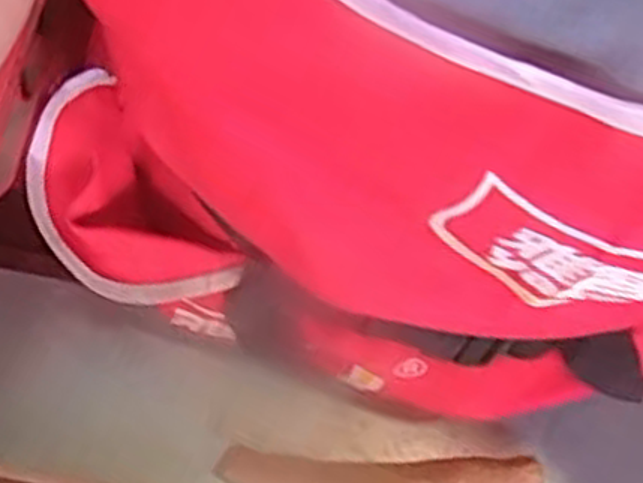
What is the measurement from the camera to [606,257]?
0.844ft

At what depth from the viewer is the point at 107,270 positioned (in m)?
0.435

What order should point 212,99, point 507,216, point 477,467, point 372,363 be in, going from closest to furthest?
point 507,216, point 212,99, point 372,363, point 477,467

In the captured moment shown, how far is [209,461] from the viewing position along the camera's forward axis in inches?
20.75

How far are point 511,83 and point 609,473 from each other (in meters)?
0.372

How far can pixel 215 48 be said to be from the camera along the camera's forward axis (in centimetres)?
26.8

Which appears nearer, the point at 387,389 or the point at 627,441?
the point at 387,389

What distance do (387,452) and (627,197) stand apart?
1.066 feet

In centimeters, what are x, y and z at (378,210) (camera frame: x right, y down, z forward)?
(1.7, -0.9, 31.0)

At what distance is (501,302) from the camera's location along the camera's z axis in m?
0.336

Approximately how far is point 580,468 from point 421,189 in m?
0.315

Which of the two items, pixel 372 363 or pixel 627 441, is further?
pixel 627 441

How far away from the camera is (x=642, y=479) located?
549 millimetres

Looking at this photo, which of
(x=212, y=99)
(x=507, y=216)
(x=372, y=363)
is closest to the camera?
(x=507, y=216)

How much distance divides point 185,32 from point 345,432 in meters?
0.317

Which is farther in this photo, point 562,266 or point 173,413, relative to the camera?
point 173,413

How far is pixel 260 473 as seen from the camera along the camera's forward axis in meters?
0.498

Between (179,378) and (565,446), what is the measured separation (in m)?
0.205

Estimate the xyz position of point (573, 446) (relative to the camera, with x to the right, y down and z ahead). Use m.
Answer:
(0.130, 0.106, 0.547)

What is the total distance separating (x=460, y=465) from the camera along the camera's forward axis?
1.666 ft

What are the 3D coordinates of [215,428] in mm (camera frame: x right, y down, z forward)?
(-56, 97, 534)

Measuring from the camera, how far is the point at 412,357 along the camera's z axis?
43.5 centimetres

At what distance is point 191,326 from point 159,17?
8.94 inches
